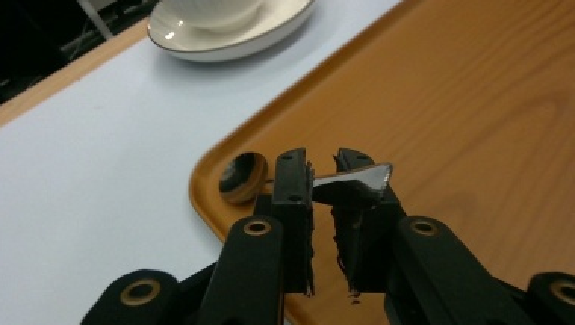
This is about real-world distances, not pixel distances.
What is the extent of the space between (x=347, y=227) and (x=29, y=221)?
0.274 meters

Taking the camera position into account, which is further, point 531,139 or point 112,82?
point 112,82

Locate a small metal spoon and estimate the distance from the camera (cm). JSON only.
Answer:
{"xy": [242, 179], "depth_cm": 20.5}

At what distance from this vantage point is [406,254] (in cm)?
7.0

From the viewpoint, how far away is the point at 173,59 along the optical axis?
346 mm

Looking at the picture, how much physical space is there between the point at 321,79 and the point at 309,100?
0.86 inches

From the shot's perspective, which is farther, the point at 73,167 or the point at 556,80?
the point at 73,167

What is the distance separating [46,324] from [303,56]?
27.0 cm

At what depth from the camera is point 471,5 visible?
0.281 meters

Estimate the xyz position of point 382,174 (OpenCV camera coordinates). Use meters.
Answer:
(0.024, 0.003, 0.081)

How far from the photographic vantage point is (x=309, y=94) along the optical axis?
0.848 feet

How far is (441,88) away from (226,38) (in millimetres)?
208

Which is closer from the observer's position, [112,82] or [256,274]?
[256,274]

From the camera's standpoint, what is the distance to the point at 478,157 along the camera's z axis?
0.634 ft

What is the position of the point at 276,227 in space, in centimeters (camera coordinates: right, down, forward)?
(-0.3, 1.5, 7.4)

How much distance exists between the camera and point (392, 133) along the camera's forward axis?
0.720 ft

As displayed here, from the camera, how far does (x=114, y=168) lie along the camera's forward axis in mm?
267

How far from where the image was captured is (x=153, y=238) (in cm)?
21.7
